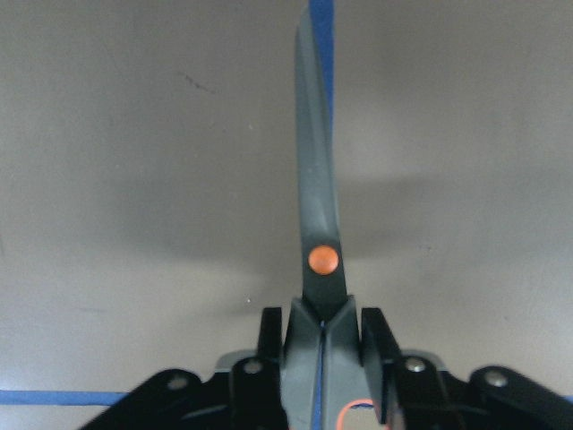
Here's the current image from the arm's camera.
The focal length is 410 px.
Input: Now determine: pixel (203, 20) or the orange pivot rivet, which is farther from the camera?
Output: Pixel (203, 20).
